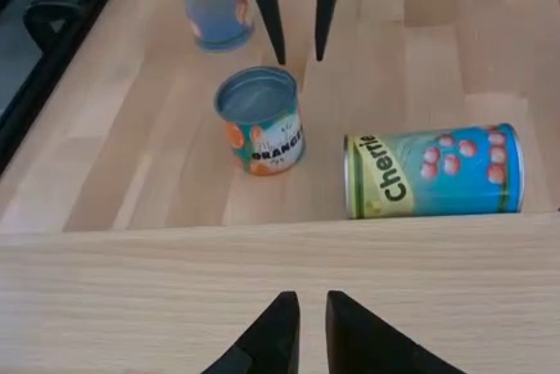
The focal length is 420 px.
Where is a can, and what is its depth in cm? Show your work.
Location: (439, 172)
Endpoints: (346, 177), (521, 166)
Size in pixels = √((521 - 346)² + (177 - 166)²) = 175 px
True size ≈ 9.7 cm
Depth = focal length × true size / size in pixels = 420 × 9.7 / 175 = 23.3 cm
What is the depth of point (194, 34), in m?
0.45
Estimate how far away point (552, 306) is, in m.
0.20
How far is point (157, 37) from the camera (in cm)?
48.7
